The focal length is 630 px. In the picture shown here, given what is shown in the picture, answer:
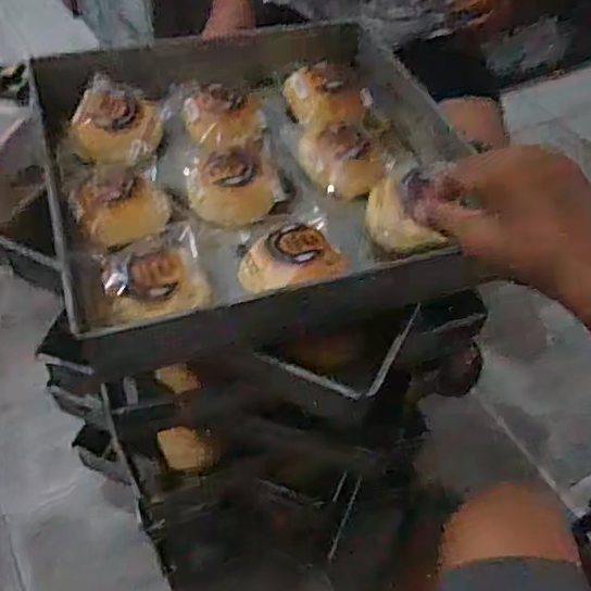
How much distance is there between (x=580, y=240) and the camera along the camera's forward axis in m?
0.39

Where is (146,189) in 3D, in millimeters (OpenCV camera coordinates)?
(-146, -103, 616)

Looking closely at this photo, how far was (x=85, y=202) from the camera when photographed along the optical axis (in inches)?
23.98

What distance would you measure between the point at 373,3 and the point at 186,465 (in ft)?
2.50

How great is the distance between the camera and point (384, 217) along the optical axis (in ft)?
2.11

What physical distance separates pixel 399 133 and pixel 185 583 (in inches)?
27.29

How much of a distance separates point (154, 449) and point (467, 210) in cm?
50.3

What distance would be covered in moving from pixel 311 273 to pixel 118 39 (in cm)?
143.6

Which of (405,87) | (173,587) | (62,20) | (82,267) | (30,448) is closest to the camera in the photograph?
(82,267)

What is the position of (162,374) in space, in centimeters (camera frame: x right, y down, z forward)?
(-14.1, 8.3, 66.8)

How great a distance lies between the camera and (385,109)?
2.606 ft

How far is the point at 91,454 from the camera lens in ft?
3.15

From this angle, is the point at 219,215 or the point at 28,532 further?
the point at 28,532

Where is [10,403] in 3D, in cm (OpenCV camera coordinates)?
(-49.7, 18.8, 110.1)

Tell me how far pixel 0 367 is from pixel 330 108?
2.565 feet

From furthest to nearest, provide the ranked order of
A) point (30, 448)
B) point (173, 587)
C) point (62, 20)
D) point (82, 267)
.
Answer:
point (62, 20) → point (30, 448) → point (173, 587) → point (82, 267)

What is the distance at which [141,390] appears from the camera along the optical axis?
26.62 inches

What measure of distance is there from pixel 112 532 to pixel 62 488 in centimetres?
11.2

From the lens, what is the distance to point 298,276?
1.865ft

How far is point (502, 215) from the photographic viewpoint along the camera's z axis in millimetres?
413

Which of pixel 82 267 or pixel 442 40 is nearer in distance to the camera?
pixel 82 267

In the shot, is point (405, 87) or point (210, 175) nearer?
point (210, 175)

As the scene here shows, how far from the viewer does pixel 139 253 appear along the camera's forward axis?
55.6cm
